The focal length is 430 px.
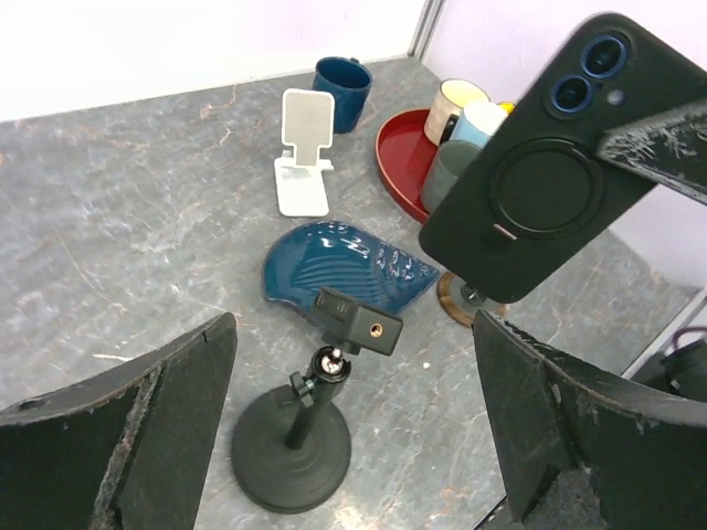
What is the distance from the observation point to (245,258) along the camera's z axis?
51.9 cm

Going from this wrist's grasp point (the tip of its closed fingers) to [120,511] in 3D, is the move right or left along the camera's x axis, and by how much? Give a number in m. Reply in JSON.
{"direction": "left", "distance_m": 0.042}

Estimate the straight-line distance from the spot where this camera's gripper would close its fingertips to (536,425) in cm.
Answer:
6.9

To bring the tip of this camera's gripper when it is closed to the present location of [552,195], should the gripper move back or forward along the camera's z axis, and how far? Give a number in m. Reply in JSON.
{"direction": "forward", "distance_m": 0.070}

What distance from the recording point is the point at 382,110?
77.6 centimetres

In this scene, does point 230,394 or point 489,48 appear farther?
point 489,48

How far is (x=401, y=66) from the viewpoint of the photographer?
887mm

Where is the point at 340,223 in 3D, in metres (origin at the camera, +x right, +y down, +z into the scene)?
(-0.024, -0.054, 0.549)

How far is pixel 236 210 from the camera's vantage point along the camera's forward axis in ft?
1.838

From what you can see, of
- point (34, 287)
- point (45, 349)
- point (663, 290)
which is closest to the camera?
point (45, 349)

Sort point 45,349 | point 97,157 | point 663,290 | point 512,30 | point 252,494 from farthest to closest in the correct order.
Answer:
point 512,30 → point 663,290 → point 97,157 → point 45,349 → point 252,494

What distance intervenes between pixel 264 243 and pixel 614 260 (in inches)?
21.63

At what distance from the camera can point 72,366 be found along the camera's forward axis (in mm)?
402

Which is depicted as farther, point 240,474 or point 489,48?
point 489,48

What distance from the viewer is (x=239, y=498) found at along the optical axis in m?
0.373

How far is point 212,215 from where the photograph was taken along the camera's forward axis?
54.5 centimetres

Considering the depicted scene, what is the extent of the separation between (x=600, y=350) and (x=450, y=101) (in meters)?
0.428

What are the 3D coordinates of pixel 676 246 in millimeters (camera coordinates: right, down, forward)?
(518, -33, 702)

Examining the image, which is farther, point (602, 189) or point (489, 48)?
point (489, 48)

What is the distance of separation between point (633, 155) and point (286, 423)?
1.138ft

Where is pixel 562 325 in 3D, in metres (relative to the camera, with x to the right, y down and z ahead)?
(0.274, 0.079, 0.582)

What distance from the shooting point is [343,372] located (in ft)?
0.929

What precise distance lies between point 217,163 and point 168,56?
0.205 metres

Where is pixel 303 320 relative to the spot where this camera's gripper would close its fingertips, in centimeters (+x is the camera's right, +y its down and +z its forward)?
(-6.2, 4.2, 34.1)

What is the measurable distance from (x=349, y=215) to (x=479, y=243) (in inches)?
14.57

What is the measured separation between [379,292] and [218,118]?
37.3 cm

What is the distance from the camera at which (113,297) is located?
1.481 feet
